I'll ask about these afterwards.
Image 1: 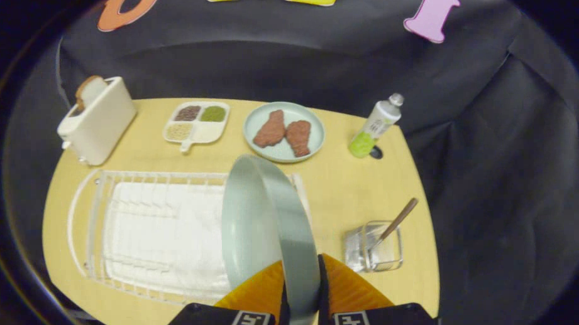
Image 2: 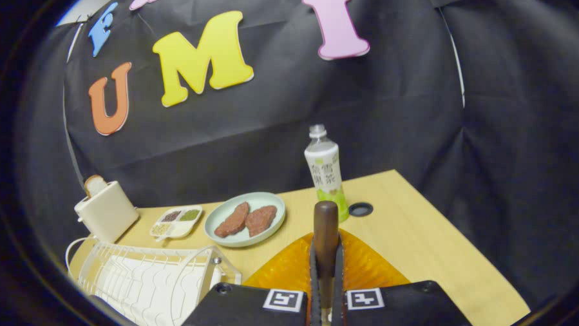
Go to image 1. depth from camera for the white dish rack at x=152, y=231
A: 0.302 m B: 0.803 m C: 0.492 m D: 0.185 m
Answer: A
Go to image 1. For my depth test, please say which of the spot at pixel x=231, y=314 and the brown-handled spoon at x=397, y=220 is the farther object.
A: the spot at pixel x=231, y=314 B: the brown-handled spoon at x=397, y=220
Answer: B
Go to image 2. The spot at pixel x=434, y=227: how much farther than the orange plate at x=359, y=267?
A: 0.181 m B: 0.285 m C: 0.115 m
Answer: A
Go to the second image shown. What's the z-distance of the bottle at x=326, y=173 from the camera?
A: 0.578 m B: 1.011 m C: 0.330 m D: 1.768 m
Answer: C
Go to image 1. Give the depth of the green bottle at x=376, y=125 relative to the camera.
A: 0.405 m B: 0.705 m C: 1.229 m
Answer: A
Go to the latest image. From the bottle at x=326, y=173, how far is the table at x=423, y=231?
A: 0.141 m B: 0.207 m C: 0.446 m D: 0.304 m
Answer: B
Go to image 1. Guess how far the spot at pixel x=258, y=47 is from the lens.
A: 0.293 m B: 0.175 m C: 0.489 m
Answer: C
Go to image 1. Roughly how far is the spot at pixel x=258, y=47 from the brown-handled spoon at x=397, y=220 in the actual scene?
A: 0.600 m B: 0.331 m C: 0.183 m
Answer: A
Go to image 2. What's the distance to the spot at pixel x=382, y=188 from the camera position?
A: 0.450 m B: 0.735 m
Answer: A
